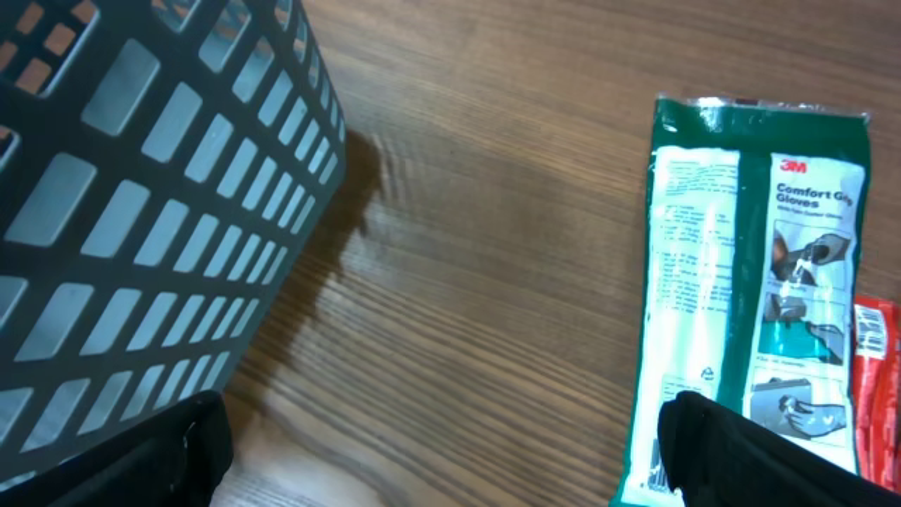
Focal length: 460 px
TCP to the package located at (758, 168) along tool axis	22.6 centimeters
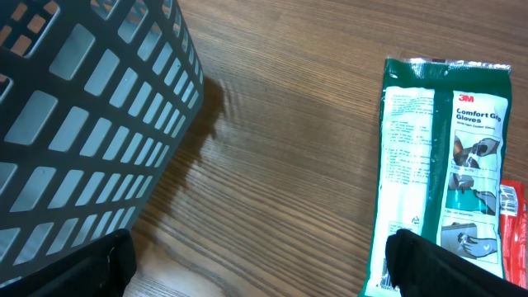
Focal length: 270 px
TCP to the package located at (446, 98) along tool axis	22.6 centimeters
